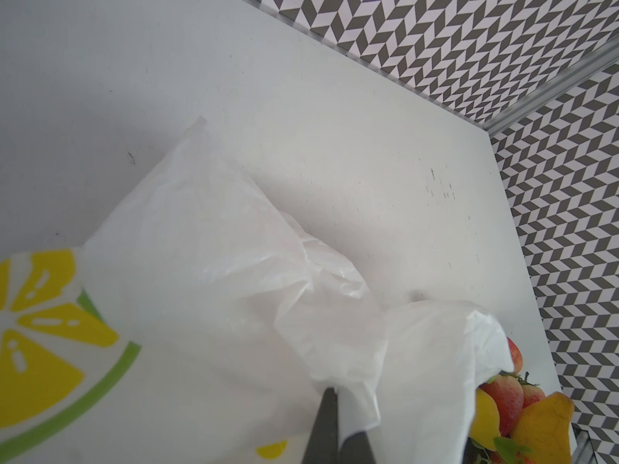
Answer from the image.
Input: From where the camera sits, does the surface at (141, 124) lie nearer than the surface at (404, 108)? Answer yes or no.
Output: yes
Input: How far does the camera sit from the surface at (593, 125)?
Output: 0.560 m
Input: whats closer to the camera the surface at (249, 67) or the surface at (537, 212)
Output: the surface at (249, 67)
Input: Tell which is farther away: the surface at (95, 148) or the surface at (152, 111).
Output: the surface at (152, 111)
